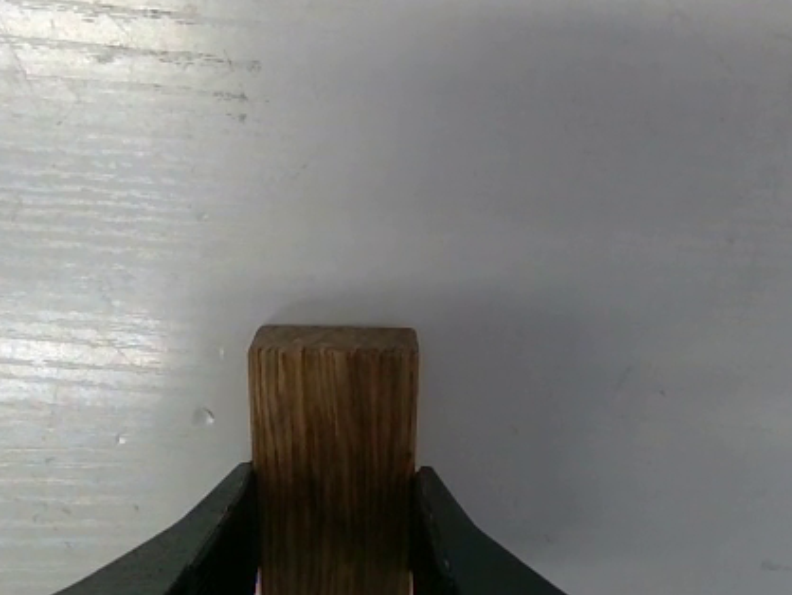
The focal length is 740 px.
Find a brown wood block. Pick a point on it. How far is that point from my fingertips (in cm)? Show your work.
Where the fingertips would meet: at (335, 475), depth ≈ 14.9 cm
Brown wood block: at (332, 387), depth ≈ 12.7 cm
Forward = object depth − fingertip depth = 12.7 − 14.9 = -2.2 cm
Right of the fingertips ≈ 0.0 cm
Down from the fingertips ≈ -1.8 cm
Straight-line distance = √(forward² + right² + down²) = √((-2.2)² + 0.0² + (-1.8)²) = 2.8 cm
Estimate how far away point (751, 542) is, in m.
0.167
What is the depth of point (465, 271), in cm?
14.0
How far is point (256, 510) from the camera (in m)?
0.133
